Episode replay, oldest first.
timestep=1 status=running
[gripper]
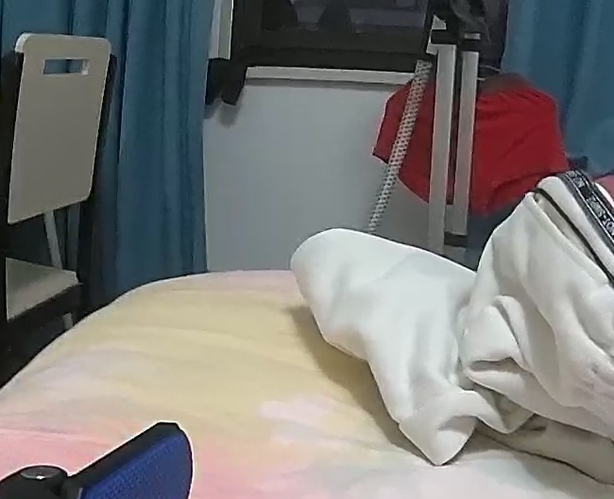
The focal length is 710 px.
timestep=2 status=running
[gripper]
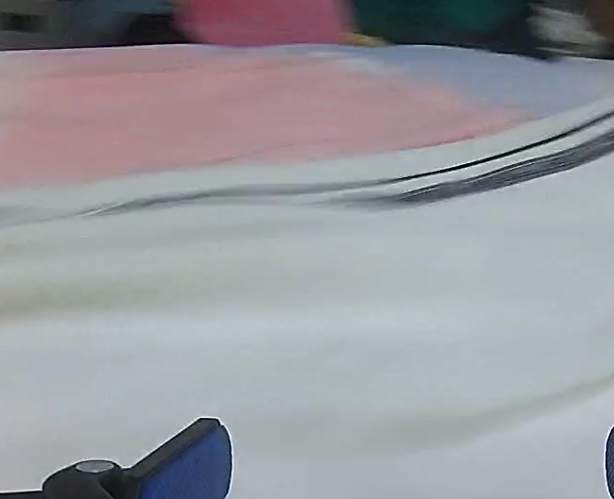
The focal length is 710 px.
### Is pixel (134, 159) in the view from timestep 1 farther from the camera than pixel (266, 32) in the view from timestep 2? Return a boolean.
True

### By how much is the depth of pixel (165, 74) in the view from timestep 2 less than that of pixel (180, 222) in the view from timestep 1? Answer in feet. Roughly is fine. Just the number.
5

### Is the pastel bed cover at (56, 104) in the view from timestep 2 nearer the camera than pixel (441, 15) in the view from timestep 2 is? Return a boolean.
True

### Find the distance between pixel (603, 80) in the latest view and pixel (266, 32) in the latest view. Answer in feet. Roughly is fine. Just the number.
2

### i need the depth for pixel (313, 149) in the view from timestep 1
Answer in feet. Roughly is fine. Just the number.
7

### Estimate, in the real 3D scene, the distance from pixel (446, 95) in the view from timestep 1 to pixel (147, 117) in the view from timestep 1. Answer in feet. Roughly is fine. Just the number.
4

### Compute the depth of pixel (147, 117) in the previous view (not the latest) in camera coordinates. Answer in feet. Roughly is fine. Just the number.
7

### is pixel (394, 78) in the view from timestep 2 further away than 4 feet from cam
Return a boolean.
False

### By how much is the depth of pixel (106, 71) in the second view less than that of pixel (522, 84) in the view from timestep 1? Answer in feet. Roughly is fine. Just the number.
3

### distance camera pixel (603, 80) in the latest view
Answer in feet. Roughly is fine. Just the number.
2

